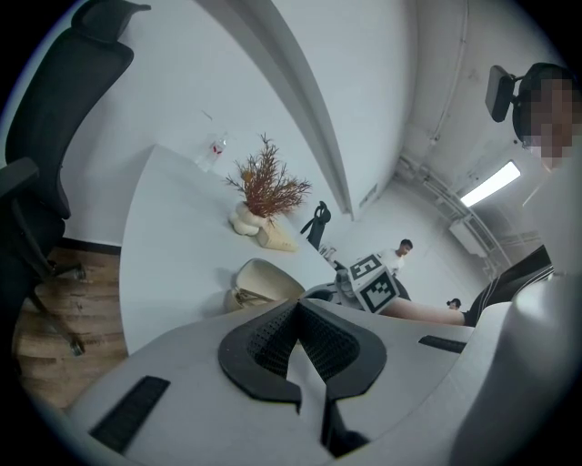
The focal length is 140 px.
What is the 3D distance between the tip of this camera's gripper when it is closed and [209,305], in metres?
0.161

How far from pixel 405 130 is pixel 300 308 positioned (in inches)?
111.10

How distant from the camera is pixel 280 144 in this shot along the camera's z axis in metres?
0.836

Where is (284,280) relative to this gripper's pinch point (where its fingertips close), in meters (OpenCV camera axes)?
(-0.029, 0.054, 0.183)

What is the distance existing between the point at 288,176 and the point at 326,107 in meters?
0.579

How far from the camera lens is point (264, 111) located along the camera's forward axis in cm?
61.1

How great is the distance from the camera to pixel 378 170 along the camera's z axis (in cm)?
195.2

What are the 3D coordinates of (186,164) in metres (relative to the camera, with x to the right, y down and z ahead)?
(-0.486, -0.309, 0.495)

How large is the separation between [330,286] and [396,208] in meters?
3.522

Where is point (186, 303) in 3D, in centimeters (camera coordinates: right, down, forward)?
(-14.8, 9.9, 14.9)

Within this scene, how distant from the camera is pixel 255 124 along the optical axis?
0.644m

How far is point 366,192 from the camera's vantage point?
2308mm

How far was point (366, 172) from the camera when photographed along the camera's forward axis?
1.690 m

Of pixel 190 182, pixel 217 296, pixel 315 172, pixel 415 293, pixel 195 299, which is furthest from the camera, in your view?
pixel 415 293

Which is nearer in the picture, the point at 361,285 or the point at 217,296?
the point at 361,285

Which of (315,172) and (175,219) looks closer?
(175,219)

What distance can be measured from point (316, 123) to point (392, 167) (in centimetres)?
240.7

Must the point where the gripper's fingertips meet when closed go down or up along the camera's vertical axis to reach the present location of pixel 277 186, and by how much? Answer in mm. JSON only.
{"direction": "up", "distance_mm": 187}

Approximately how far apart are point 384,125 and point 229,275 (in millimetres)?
1900

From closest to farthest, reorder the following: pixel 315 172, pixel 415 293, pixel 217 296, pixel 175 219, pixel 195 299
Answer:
1. pixel 195 299
2. pixel 217 296
3. pixel 175 219
4. pixel 315 172
5. pixel 415 293

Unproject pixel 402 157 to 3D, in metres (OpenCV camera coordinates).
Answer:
(2.222, -1.526, 2.186)

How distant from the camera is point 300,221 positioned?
1.789 meters

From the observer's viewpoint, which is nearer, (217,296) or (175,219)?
(217,296)

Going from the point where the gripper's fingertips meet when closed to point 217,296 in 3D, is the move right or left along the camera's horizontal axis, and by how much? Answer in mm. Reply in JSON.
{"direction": "left", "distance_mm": 134}

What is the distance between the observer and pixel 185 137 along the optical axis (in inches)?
18.59

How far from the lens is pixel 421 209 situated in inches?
99.08

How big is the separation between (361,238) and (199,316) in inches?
135.08
